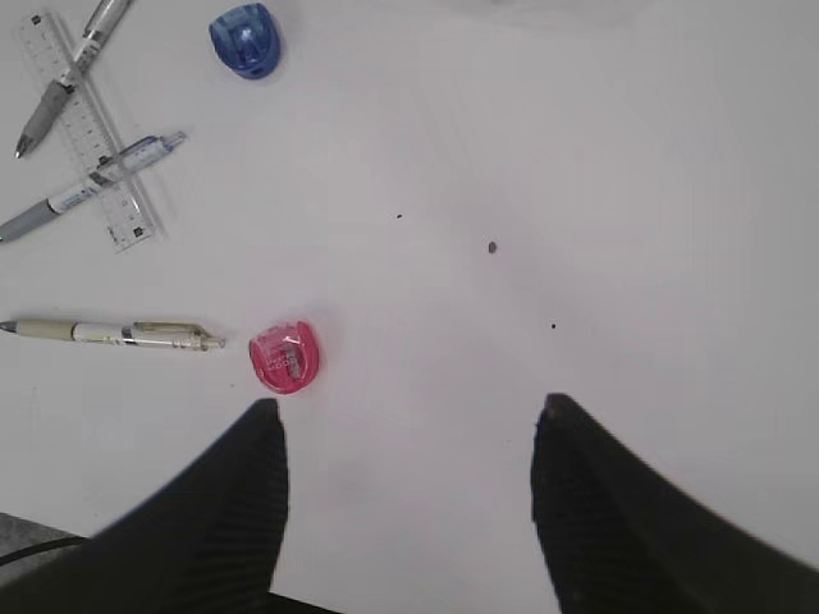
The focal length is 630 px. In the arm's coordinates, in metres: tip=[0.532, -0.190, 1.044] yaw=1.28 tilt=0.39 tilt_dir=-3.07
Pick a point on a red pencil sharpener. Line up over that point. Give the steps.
Red pencil sharpener: at (286, 351)
Spot straight below the gripper: (459, 298)
Error right in the picture ~ -0.101 m
Error up in the picture ~ -0.030 m
Picture right, in the arm's axes = (cos(yaw), sin(yaw)) = (cos(1.28), sin(1.28)) = (0.287, 0.958)
Picture up, in the arm's axes = (-sin(yaw), cos(yaw)) = (-0.958, 0.287)
Move = error right * picture right + error up * picture up = -0.101 * (0.287, 0.958) + (-0.030) * (-0.958, 0.287) = (0.000, -0.105) m
Goal = tip + move = (0.532, -0.190) + (0.000, -0.105) = (0.532, -0.295) m
Distance to move = sqrt(0.000**2 + (-0.105)**2) = 0.105 m
Lined up before moving (within 0.02 m)? 0.105 >= 0.02, so no
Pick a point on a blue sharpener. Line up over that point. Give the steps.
Blue sharpener: at (246, 39)
Spot straight below the gripper: (459, 298)
Error right in the picture ~ -0.126 m
Error up in the picture ~ 0.154 m
Picture right, in the arm's axes = (cos(yaw), sin(yaw)) = (cos(1.28), sin(1.28)) = (0.287, 0.958)
Picture up, in the arm's axes = (-sin(yaw), cos(yaw)) = (-0.958, 0.287)
Move = error right * picture right + error up * picture up = -0.126 * (0.287, 0.958) + 0.154 * (-0.958, 0.287) = (-0.184, -0.077) m
Goal = tip + move = (0.532, -0.190) + (-0.184, -0.077) = (0.348, -0.267) m
Distance to move = sqrt((-0.184)**2 + (-0.077)**2) = 0.199 m
Lined up before moving (within 0.02 m)? 0.199 >= 0.02, so no
